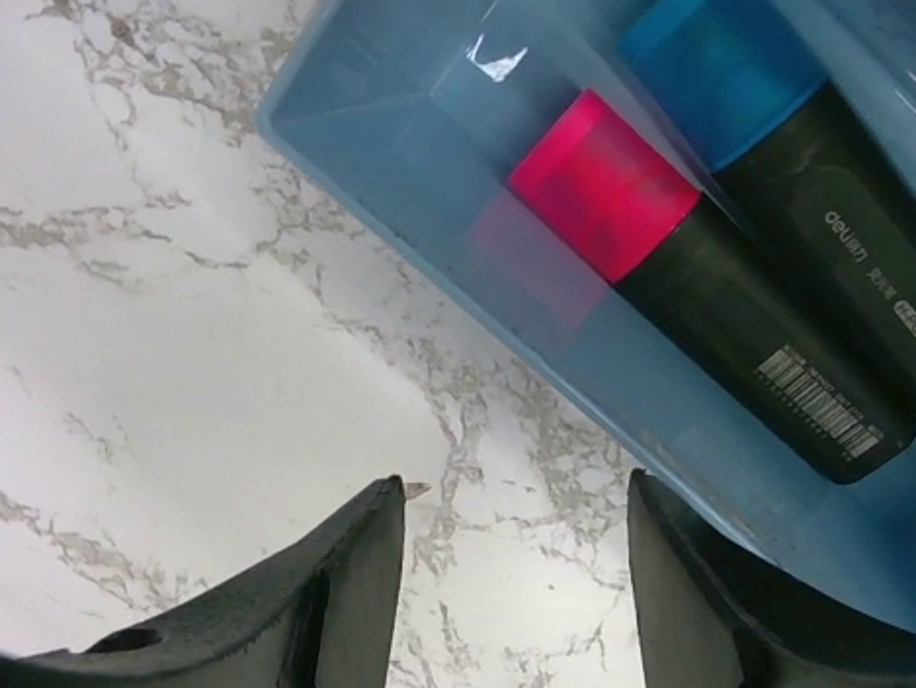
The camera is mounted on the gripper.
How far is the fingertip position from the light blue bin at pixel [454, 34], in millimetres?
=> 96
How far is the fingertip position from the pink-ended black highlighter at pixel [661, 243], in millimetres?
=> 58
